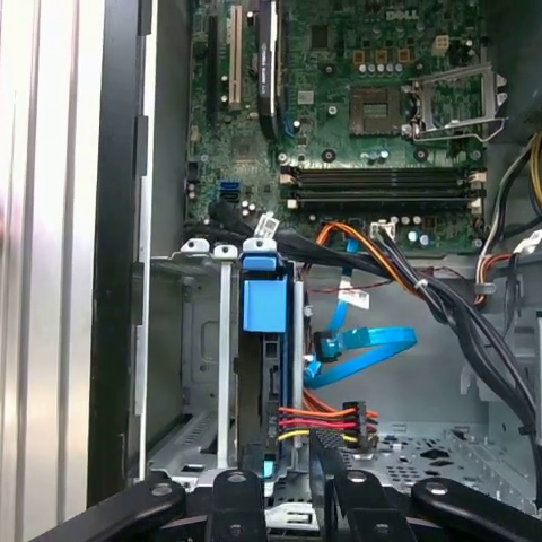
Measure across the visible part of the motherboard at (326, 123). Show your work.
Actual size ≈ 24.0 cm
Endpoints: (190, 118), (484, 129)
Apparent size = √((484 - 190)² + (129 - 118)²) = 294 px
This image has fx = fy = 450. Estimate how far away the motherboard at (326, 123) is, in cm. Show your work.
Depth = focal length · actual size / apparent size = 450 · 24.0 / 294 = 36.7 cm
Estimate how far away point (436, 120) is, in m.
0.366
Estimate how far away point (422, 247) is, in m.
0.363
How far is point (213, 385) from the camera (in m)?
0.385
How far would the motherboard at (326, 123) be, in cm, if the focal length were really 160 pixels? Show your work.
Depth = focal length · actual size / apparent size = 160 · 24.0 / 294 = 13.1 cm
